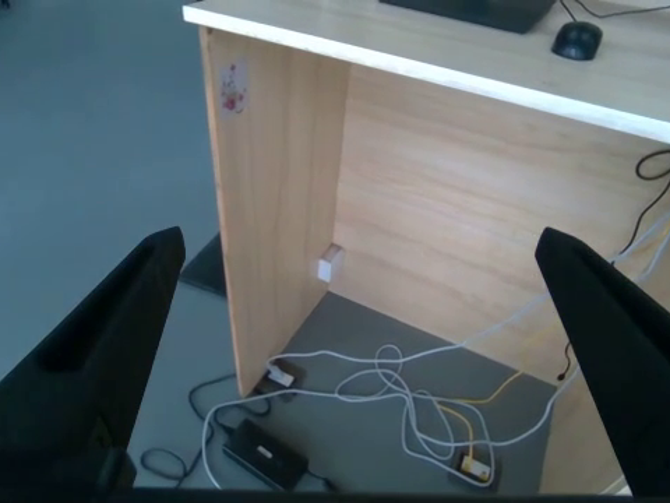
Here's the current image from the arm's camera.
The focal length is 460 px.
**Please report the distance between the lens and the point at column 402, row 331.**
around 133.0 cm

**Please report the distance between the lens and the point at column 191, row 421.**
around 111.0 cm

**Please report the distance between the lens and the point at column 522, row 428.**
around 114.8 cm

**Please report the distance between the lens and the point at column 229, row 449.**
around 102.8 cm

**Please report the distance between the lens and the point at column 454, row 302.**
around 123.7 cm

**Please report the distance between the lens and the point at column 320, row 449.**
around 109.4 cm

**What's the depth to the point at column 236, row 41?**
around 64.2 cm

